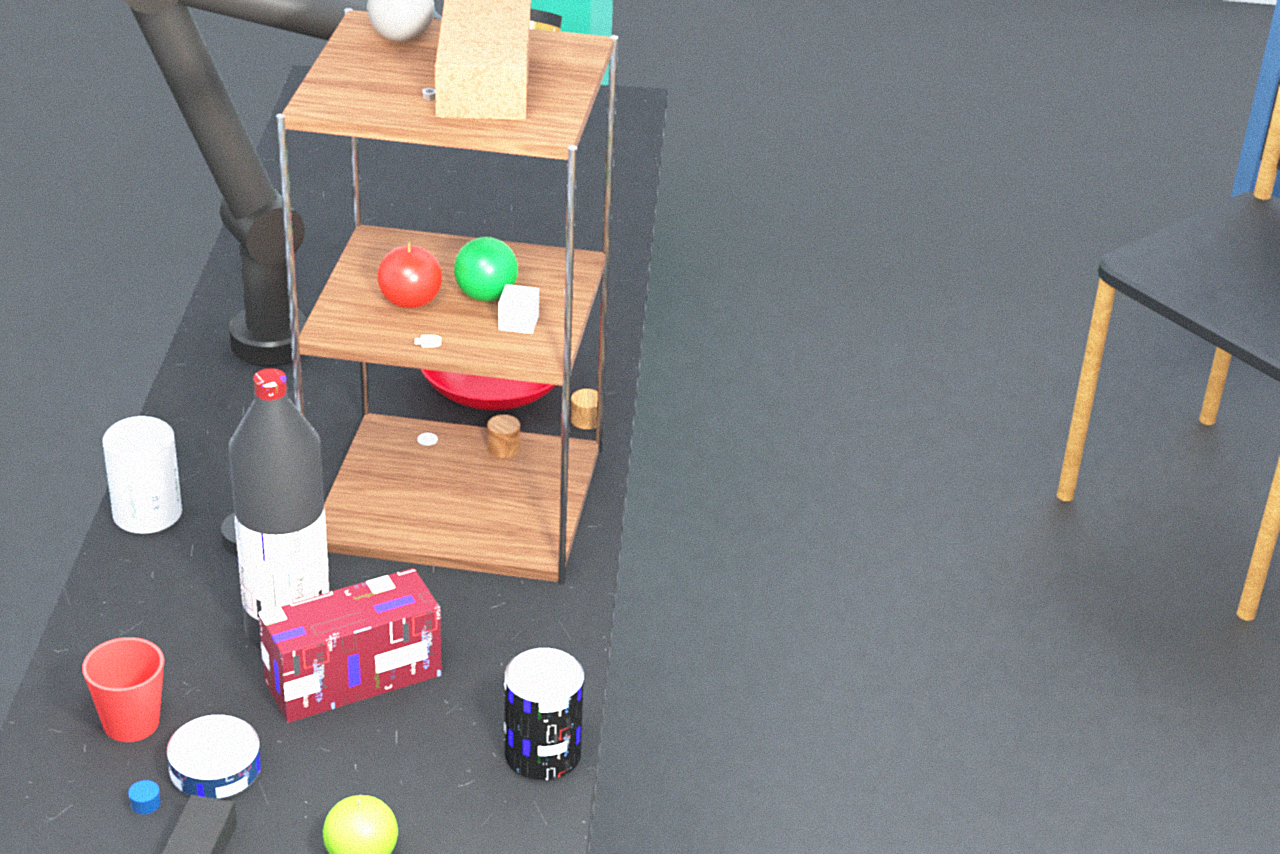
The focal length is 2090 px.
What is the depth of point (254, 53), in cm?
479.6
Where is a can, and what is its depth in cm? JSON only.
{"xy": [543, 714], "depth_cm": 194.4}
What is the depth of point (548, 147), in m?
1.94
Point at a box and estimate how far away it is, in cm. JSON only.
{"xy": [483, 59], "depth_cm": 195.5}
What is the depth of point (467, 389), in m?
2.52
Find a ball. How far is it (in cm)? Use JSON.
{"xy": [485, 268], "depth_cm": 214.5}
